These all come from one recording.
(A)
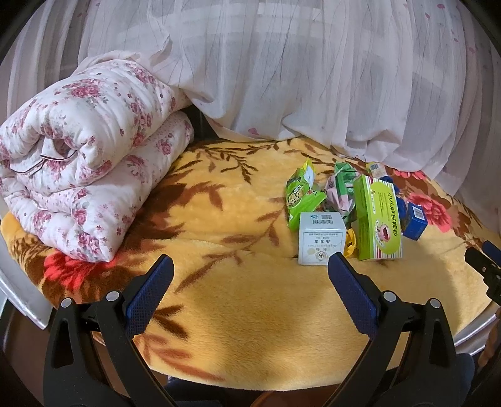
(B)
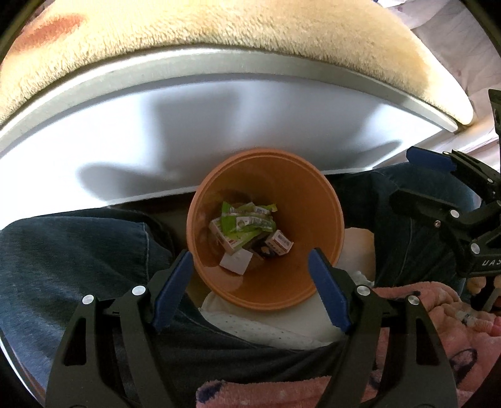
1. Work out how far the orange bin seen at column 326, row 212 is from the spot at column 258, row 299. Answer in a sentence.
My estimate is 18.2 cm.
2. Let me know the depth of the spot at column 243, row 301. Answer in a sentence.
Its depth is about 23.4 cm.
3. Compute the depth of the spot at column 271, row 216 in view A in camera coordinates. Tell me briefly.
Close to 35.0 cm.
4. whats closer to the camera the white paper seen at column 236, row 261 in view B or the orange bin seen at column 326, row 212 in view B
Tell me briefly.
Going with the orange bin.
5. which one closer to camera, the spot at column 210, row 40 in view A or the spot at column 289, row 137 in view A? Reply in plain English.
The spot at column 210, row 40 in view A, by the look of it.
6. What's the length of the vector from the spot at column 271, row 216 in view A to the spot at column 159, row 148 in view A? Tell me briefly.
Around 29.2 cm, point to point.
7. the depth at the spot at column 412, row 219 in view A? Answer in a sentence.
The spot at column 412, row 219 in view A sits about 29.3 cm away.
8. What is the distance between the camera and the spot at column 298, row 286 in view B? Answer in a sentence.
It's about 28.8 cm away.
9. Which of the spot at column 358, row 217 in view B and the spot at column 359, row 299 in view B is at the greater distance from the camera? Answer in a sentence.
The spot at column 358, row 217 in view B is the farther one.
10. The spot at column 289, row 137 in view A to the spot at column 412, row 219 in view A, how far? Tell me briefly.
Around 47.0 cm, point to point.
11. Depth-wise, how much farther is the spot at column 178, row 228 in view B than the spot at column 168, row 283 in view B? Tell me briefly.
Approximately 36.6 cm.
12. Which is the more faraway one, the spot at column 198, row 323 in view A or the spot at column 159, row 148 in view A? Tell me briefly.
Farther: the spot at column 159, row 148 in view A
